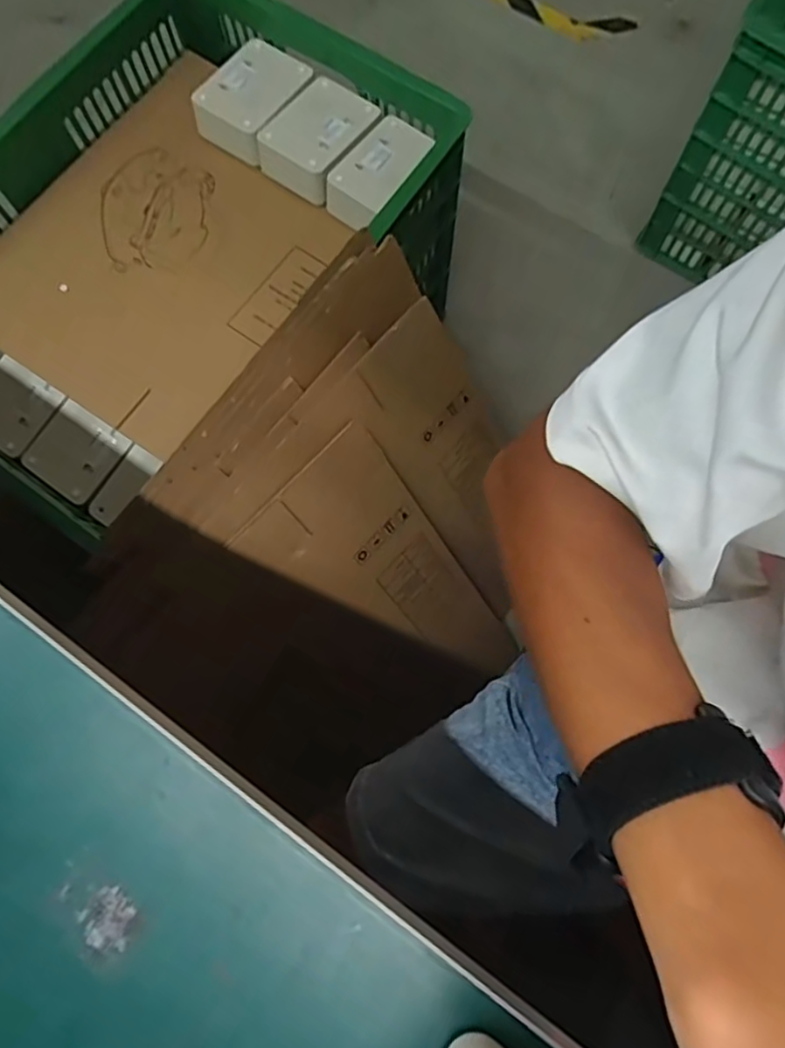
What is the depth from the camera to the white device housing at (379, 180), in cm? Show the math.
Edges: (410, 125), (333, 216)
Actual size parallel to the image plane ≈ 15.1 cm
Size in the image = √((410 − 333)² + (216 − 125)²) = 119 px
Focal length ≈ 640 px
Depth = focal length × actual size ÷ size in the image = 640 × 15.1 ÷ 119 = 81.2 cm
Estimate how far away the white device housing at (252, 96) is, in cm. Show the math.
Edges: (274, 46), (215, 146)
Actual size parallel to the image plane ≈ 15.3 cm
Size in the image = √((274 − 215)² + (146 − 46)²) = 116 px
Depth = focal length × actual size ÷ size in the image = 640 × 15.3 ÷ 116 = 84.4 cm
